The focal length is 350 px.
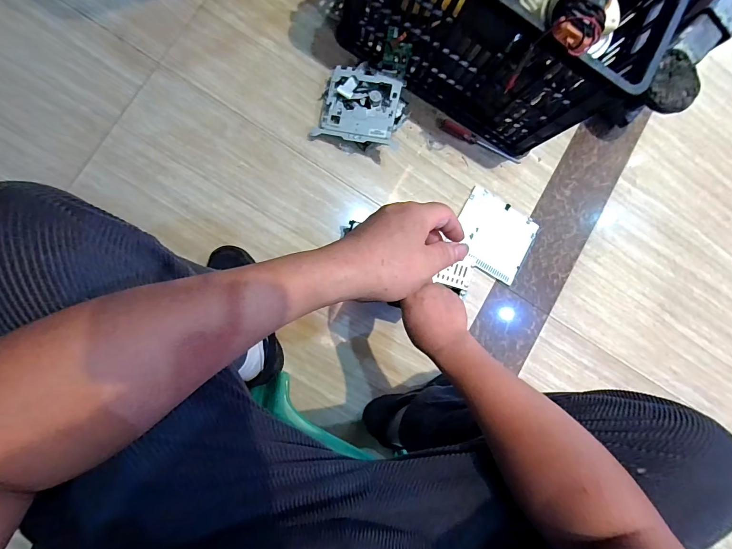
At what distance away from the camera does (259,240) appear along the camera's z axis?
2.267 feet

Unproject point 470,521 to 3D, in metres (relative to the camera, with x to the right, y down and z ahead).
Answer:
(0.105, 0.249, 0.348)

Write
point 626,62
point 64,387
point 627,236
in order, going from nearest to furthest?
1. point 64,387
2. point 626,62
3. point 627,236

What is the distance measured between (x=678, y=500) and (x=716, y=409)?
0.828m

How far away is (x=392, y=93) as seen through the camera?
67.5cm

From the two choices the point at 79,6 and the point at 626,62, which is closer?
the point at 626,62

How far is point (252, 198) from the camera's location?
0.694 meters

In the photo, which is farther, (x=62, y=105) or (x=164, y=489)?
(x=62, y=105)

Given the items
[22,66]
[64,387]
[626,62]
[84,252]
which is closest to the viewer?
[64,387]

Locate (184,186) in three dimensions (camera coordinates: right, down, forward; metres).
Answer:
(-0.358, -0.173, 0.680)

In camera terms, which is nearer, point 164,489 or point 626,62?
point 164,489

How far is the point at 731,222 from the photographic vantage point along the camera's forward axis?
89.9 centimetres

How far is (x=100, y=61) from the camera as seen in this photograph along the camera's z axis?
26.50 inches

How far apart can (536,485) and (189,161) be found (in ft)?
2.472

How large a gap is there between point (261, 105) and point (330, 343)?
50.5 cm

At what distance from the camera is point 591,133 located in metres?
0.832

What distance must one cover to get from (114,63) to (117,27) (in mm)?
73

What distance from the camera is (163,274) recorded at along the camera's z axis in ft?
0.961

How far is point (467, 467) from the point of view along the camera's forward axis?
0.380m

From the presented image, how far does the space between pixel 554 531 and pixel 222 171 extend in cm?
73.6

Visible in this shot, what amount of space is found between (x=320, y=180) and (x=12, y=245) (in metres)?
0.540

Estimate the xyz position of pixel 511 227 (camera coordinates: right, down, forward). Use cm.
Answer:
(33.0, -10.7, 78.2)

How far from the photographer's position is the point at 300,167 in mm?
708
